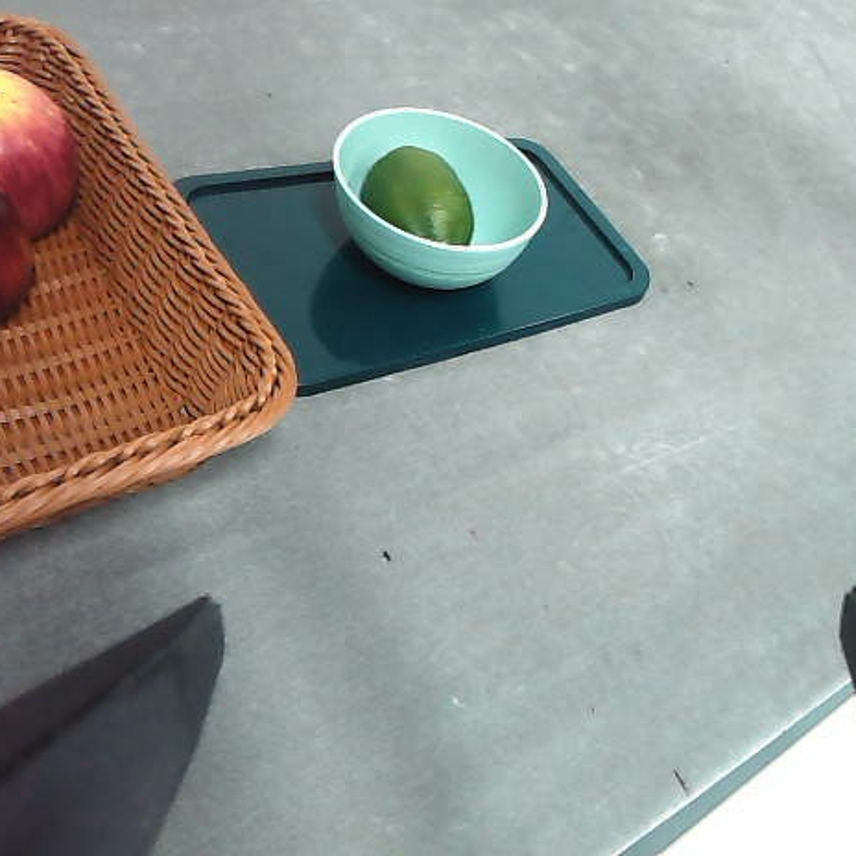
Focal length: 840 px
The gripper's remaining advance to be level with the pale teal bowl located at column 508, row 178 is 414 mm.
To be level with the dark tray located at column 578, row 268, the gripper must still advance 435 mm.
To grasp the green avocado located at column 416, row 192, the jaws have to slide left.
The axial distance from the jaws to the green avocado located at column 416, row 192 is 366 mm.
To point right at the pale teal bowl located at column 508, row 178, the image-frame shift for the gripper is up.
Horizontally, the pale teal bowl located at column 508, row 178 is offset from the gripper to the left.
In the end effector frame, the vertical misalignment between the approach axis and the green avocado located at column 416, row 192 is 24 mm up.
